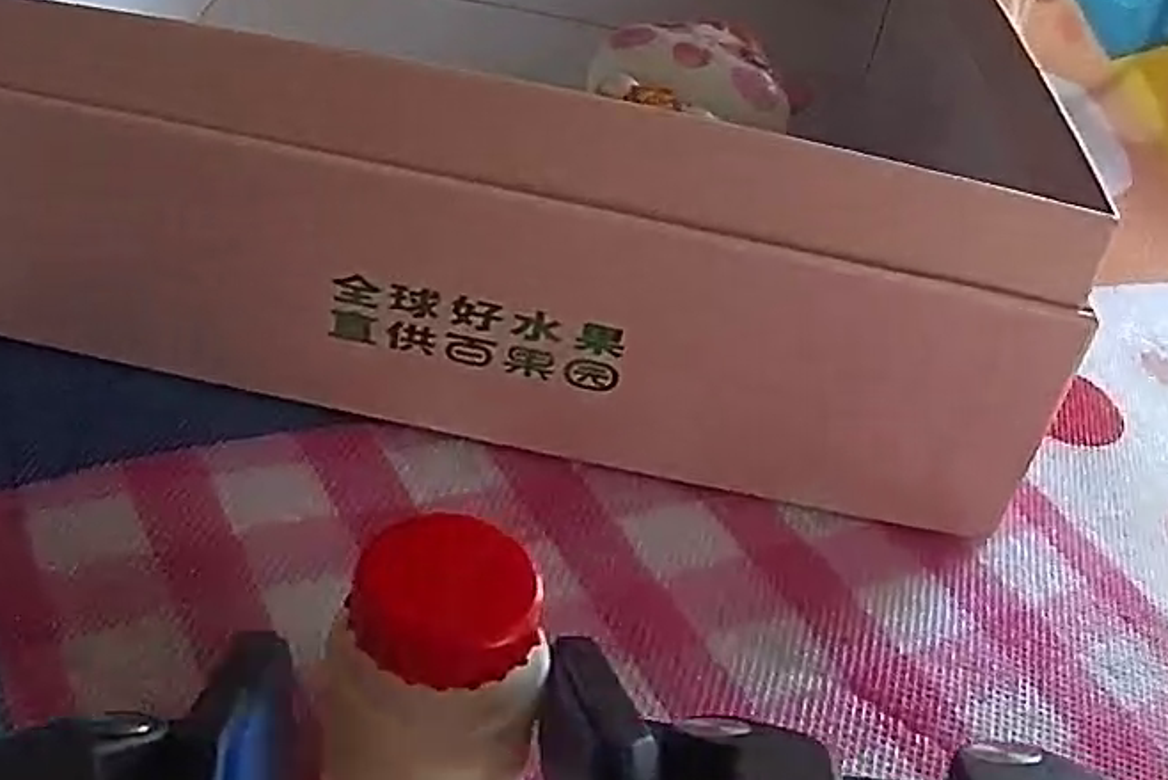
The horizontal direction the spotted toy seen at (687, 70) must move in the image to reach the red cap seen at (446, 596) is left.
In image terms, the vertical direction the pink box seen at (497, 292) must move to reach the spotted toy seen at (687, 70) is up.
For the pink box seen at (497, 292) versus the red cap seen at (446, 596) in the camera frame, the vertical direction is up.
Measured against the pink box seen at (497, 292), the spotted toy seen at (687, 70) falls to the right in the image.
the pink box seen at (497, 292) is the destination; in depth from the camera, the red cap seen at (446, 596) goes farther
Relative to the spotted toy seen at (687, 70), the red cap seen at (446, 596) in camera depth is closer.
